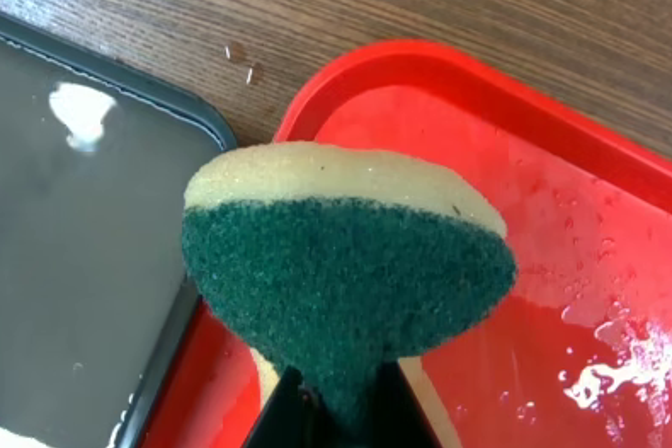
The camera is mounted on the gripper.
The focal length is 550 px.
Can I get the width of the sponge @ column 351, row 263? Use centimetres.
approximately 4.5 centimetres
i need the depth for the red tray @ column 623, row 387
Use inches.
approximately 9.1 inches
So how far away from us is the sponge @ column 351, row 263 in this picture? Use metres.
approximately 0.083 metres
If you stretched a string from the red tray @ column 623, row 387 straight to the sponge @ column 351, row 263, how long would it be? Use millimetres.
approximately 201 millimetres
